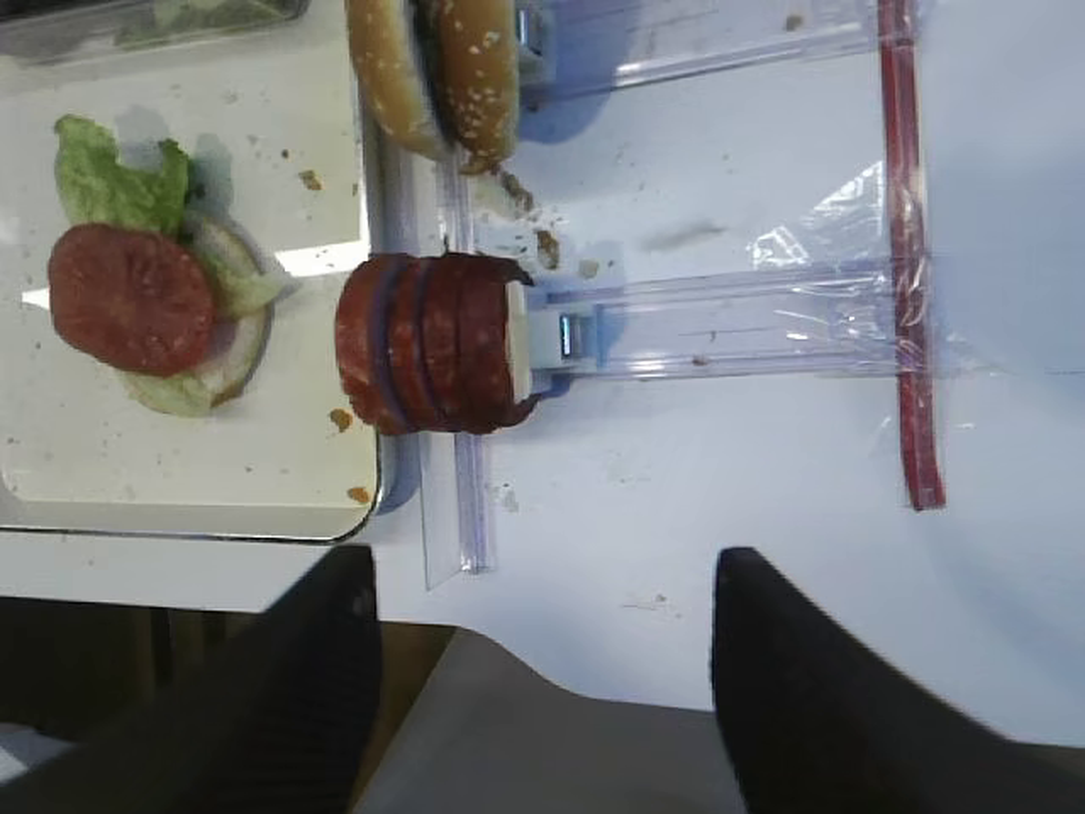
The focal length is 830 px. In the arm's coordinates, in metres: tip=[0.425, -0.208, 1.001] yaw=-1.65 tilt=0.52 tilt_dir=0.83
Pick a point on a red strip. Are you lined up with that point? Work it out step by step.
Red strip: at (921, 428)
Spot straight below the gripper: (761, 443)
Error right in the picture ≈ 0.052 m
Error up in the picture ≈ 0.008 m
Picture right, in the arm's axes = (cos(yaw), sin(yaw)) = (cos(-1.65), sin(-1.65)) = (-0.079, -0.997)
Picture up, in the arm's axes = (-sin(yaw), cos(yaw)) = (0.997, -0.079)
Move = error right × picture right + error up × picture up = 0.052 × (-0.079, -0.997) + 0.008 × (0.997, -0.079) = (0.004, -0.052) m
New position = tip + move = (0.425, -0.208) + (0.004, -0.052) = (0.429, -0.260) m
Length of the move = √(0.004² + (-0.052)²) = 0.052 m
Lined up (within 0.02 m)? 0.052 ≥ 0.02, so no
